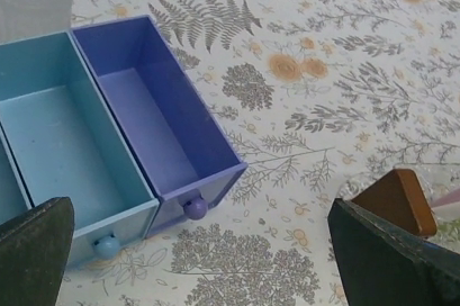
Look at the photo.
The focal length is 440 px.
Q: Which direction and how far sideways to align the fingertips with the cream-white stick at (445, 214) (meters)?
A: right by 0.201 m
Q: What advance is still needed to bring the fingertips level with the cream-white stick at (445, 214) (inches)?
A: 4.6 in
